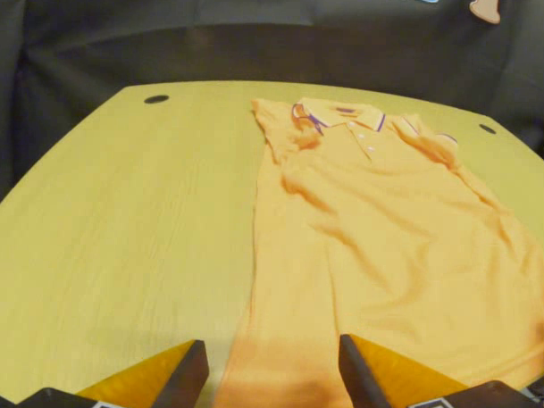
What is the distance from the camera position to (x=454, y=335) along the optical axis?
7.57 inches

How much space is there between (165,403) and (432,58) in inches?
37.92

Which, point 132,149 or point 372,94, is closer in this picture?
point 132,149

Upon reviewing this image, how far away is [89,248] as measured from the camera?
25.3 centimetres

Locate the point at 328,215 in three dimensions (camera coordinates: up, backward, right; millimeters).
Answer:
(-14, -305, 61)

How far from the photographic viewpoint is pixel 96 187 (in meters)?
0.33

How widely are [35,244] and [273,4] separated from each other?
30.63 inches

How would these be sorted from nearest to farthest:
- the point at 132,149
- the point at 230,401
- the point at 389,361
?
the point at 389,361 → the point at 230,401 → the point at 132,149

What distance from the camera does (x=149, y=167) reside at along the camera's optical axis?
1.218ft

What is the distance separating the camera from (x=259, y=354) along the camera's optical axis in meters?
0.19

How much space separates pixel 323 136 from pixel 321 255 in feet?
0.89

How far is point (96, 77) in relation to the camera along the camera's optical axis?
67.8cm

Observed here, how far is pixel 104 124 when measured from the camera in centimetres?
48.7

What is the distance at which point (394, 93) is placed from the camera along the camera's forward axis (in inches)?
29.15

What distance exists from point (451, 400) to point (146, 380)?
0.12 meters

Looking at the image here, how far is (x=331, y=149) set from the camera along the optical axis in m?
0.42

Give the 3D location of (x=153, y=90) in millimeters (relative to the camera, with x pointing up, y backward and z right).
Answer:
(340, -649, -309)

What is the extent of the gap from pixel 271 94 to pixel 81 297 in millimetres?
601

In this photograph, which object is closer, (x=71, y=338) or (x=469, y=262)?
(x=71, y=338)

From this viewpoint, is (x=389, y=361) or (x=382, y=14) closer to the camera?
(x=389, y=361)

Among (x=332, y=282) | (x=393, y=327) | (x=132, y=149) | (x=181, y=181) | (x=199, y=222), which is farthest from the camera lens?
(x=132, y=149)

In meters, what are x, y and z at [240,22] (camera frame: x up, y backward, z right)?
(0.548, -0.611, -0.082)

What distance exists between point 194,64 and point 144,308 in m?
0.73
